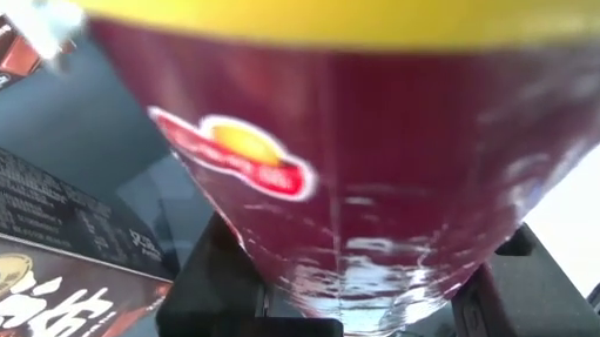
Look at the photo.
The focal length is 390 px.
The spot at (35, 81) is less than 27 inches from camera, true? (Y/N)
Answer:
Y
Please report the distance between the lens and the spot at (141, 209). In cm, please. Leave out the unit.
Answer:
24.2
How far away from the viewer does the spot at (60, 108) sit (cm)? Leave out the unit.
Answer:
26.9
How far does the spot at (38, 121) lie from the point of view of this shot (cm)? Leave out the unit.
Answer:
26.6
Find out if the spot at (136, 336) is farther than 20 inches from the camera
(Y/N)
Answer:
N
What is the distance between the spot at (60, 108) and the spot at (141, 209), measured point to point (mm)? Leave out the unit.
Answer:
97
